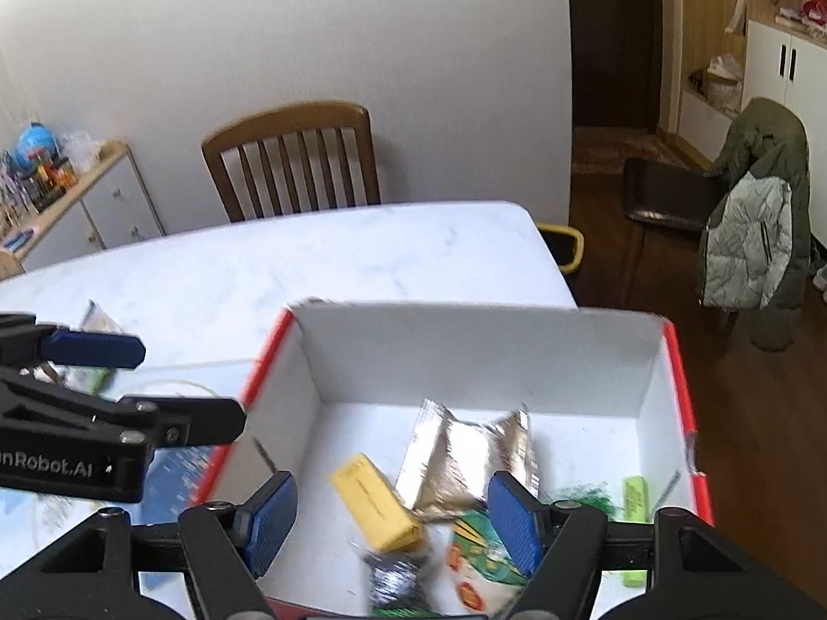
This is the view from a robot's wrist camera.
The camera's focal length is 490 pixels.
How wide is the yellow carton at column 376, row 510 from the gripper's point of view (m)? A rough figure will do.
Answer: 0.03
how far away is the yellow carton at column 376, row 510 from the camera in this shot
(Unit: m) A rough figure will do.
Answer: 0.31
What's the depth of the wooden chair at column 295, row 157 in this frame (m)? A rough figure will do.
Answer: 1.19
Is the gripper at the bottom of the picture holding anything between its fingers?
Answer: No, nothing appears to be held.
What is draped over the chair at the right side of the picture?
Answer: It is a dark green jacket with a pale grey quilted part.
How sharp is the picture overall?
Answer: The picture is somewhat soft and grainy, with blurred detail on many of the objects.
